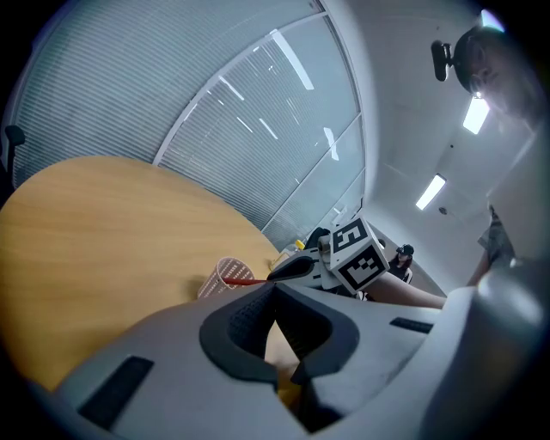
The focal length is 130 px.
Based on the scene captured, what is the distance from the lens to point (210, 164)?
72.3cm

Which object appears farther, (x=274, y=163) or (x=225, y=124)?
(x=274, y=163)

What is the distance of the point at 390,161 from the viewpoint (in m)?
2.297

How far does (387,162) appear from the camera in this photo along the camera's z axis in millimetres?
2320

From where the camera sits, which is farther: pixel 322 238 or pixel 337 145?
pixel 337 145

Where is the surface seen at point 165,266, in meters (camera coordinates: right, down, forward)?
(-0.235, 0.098, 0.222)

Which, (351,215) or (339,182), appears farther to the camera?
(351,215)

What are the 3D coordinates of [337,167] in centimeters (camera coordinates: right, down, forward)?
(77.1, -66.9, 144.4)

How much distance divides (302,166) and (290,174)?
15.1cm

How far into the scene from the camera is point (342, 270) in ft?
0.483

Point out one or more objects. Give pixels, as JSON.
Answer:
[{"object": "mesh cup", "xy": [231, 268]}, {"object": "red pen", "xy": [246, 281]}]

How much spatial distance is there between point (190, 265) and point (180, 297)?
0.295 ft

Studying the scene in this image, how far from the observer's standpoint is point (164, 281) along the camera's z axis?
19.6 cm

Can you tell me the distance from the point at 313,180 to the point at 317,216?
2.478 ft

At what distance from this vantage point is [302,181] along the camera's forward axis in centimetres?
127.4

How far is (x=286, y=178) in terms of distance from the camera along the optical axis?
113.8 cm

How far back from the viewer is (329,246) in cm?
19.8
